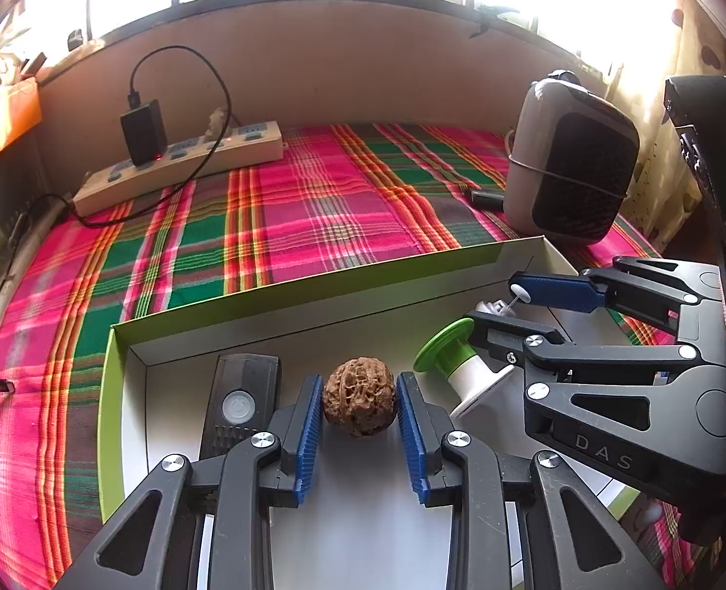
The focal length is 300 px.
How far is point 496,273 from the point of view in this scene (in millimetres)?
167

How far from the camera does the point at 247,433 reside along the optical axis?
0.090 m

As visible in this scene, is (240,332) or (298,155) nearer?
(240,332)

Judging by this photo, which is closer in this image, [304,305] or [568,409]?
[568,409]

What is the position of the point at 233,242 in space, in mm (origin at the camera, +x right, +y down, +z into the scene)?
(-87, -36, 189)

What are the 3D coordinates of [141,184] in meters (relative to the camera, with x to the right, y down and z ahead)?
(-0.225, -0.116, 0.234)

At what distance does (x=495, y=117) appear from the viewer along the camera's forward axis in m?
0.421

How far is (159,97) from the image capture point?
262 mm

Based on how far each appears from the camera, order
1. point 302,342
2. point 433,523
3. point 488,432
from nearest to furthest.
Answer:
1. point 433,523
2. point 488,432
3. point 302,342

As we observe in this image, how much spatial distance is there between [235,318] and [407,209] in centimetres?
15.7

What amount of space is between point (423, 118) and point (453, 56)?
11.8 centimetres

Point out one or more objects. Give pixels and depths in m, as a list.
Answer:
- wrinkled brown walnut (360, 396): 0.099 m
- round button (242, 402): 0.098 m
- grey fan heater (571, 162): 0.162 m
- power strip (183, 166): 0.244 m

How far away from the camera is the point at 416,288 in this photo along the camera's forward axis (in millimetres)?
152

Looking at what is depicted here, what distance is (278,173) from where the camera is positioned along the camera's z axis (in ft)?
0.859

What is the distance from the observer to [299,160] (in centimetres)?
28.5

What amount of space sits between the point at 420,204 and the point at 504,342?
0.497 feet

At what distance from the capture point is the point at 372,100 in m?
0.369

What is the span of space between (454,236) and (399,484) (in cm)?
16.8
